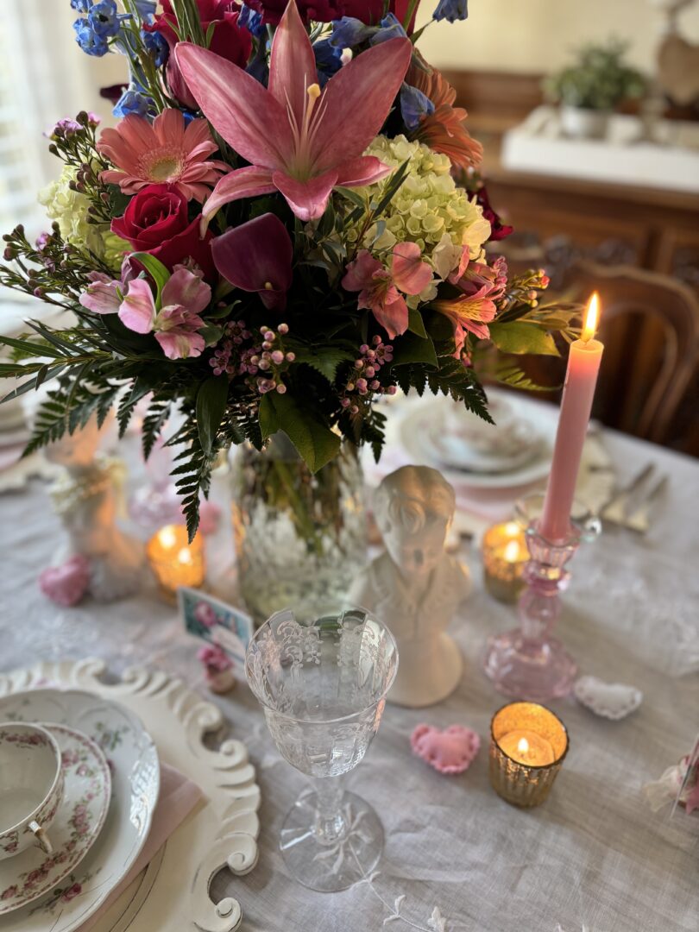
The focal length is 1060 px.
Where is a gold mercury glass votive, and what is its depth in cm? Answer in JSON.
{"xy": [525, 752], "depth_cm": 68.6}
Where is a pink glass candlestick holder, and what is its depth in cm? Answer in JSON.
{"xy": [538, 613], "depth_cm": 75.9}
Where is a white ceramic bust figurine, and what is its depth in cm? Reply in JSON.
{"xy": [417, 583], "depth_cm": 72.0}
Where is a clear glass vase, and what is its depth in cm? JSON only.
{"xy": [295, 527], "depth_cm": 76.2}
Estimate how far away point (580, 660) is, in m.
0.795
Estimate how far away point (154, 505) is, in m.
0.941
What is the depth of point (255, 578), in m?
0.802
